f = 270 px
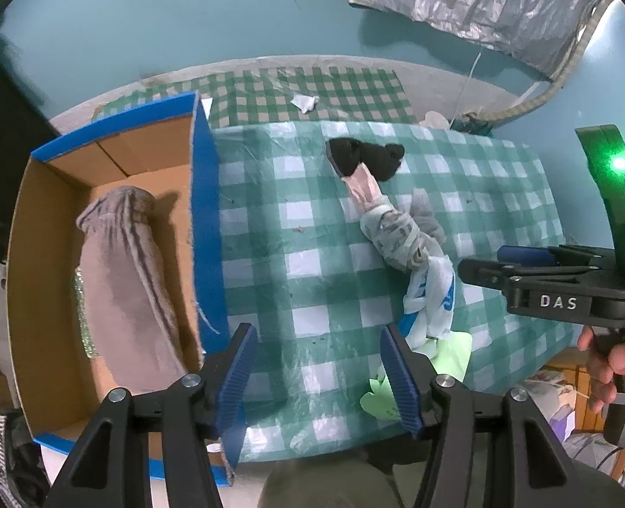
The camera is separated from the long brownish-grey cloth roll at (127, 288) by 19.8 cm.
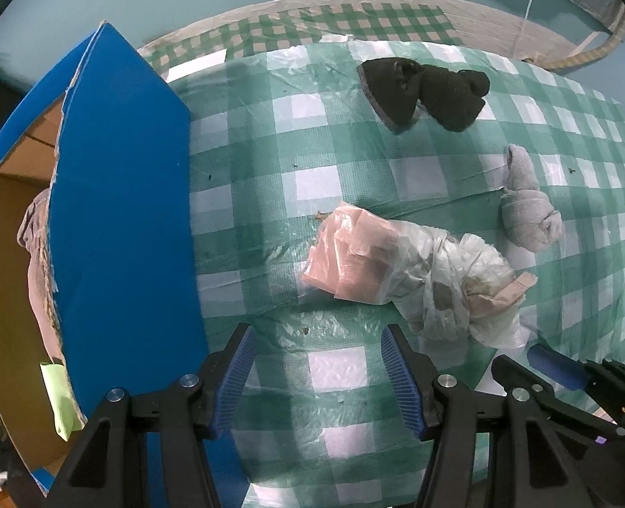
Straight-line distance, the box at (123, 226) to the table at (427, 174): 17.4 cm.
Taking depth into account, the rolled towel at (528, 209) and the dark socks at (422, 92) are 9.6 cm apart.
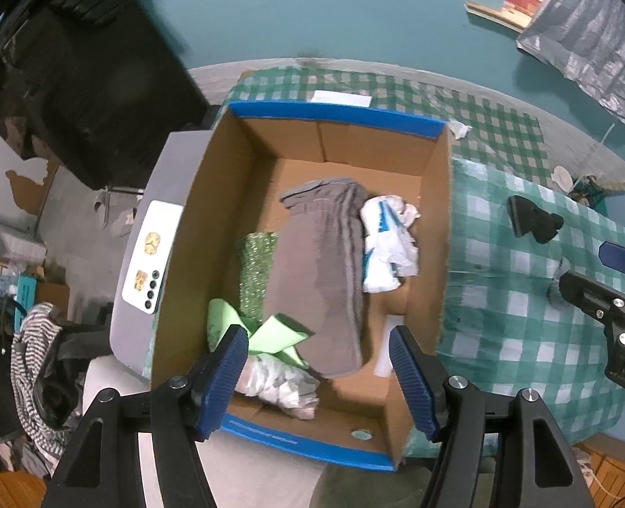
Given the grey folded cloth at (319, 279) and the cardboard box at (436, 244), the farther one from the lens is the grey folded cloth.
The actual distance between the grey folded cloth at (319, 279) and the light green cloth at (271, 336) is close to 7.2 cm.
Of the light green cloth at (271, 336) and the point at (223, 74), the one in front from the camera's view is the light green cloth at (271, 336).
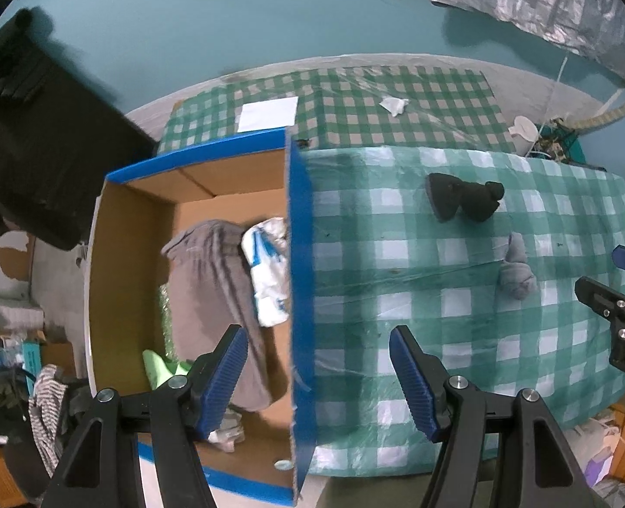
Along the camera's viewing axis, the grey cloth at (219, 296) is 24.2 cm out.
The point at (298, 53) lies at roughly 66.7 cm from the camera.
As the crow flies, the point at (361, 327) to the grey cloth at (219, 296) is 14.6 cm.
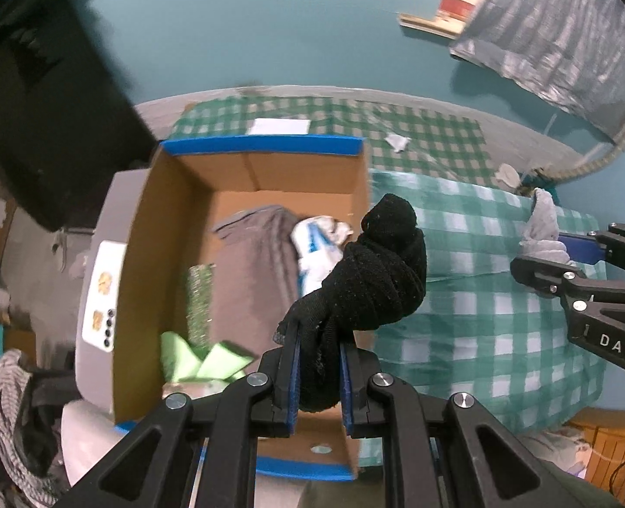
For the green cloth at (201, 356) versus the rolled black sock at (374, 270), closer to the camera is the rolled black sock.
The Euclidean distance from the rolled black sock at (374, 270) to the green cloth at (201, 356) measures 24.5 cm.
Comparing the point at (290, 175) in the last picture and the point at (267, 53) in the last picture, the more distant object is the point at (267, 53) in the last picture.
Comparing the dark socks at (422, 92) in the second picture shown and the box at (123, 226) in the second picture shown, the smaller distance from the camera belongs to the box.
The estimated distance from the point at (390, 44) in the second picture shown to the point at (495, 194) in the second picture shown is 14.6 cm.
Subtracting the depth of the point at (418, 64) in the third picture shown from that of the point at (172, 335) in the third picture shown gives -43.7 cm.
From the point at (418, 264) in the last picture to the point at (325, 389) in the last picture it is 6.7 cm.
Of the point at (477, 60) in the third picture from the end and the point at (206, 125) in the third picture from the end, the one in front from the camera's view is the point at (477, 60) in the third picture from the end.
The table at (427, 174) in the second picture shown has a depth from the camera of 15.7 cm.
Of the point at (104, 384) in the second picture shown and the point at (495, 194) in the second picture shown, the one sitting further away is the point at (495, 194) in the second picture shown.
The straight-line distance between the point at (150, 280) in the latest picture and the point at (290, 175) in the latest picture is 20.2 cm.
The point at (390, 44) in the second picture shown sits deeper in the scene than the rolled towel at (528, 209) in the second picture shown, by 4.0 cm.
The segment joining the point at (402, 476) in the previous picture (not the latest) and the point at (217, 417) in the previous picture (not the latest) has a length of 28.7 cm.
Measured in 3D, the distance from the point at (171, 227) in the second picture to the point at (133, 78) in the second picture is 9.1 cm.
